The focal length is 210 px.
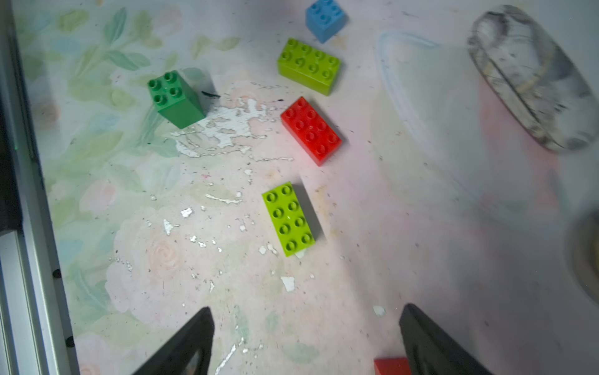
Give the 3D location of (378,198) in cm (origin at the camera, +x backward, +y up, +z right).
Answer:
(-23.4, -0.6, 8.5)

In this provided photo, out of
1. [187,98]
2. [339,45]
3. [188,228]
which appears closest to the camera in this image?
[187,98]

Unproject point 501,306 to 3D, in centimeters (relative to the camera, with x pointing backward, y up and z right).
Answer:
(-21.8, -10.9, 20.6)

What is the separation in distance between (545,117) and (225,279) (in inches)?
14.37

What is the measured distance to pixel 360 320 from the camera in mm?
217

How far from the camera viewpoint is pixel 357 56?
259 millimetres

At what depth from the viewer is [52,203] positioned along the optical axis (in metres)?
0.24

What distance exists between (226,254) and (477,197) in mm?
282

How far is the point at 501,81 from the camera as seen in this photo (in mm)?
232

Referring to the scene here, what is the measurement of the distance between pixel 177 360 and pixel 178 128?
0.24 metres

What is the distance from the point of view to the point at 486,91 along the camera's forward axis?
250 millimetres

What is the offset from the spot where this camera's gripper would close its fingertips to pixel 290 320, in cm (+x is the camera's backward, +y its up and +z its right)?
(-12.3, -7.2, -1.3)

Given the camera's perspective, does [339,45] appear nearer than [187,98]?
No

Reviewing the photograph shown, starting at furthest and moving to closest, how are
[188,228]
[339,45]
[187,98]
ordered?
1. [339,45]
2. [188,228]
3. [187,98]

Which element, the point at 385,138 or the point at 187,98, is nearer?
the point at 187,98

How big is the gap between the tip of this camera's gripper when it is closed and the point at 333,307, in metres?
0.14

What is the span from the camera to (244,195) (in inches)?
9.30

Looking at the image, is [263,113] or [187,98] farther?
[263,113]

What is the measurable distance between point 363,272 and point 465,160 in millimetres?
166

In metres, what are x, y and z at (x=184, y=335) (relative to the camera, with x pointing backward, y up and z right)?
(-0.076, -0.048, -0.043)

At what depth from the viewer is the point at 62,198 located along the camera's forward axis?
0.783 ft

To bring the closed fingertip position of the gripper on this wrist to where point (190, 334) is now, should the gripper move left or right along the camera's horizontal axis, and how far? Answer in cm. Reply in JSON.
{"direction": "left", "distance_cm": 4.2}

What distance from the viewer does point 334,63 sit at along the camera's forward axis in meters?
0.23

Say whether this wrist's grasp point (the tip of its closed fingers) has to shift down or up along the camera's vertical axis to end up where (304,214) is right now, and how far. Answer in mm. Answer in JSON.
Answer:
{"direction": "up", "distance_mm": 29}

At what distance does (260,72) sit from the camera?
25.7 cm

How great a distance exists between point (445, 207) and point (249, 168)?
222 millimetres

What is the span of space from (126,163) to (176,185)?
6.6 cm
